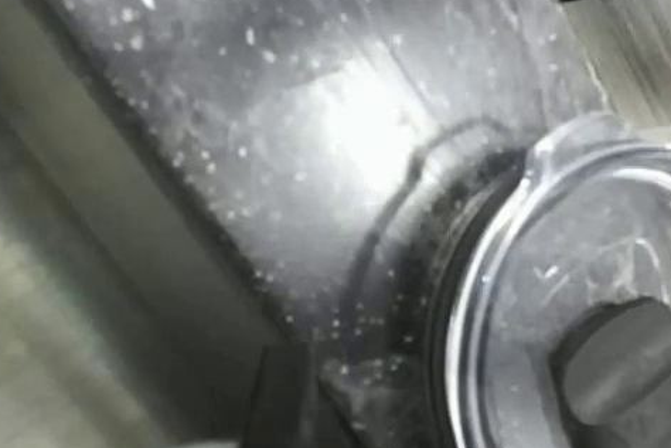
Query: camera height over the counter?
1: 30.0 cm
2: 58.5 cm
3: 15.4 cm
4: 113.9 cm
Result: 3
